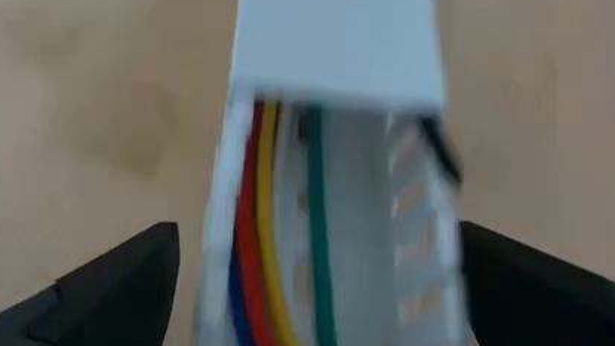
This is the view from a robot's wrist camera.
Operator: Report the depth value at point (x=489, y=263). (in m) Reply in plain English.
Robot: 0.093 m, roughly.
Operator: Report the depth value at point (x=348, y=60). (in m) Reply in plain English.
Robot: 0.109 m, roughly.
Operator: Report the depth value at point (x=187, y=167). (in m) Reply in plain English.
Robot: 0.142 m, roughly.
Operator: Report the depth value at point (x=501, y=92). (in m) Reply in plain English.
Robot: 0.179 m, roughly.
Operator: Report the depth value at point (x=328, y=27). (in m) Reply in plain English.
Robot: 0.112 m, roughly.
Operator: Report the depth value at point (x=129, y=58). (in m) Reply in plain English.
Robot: 0.157 m, roughly.
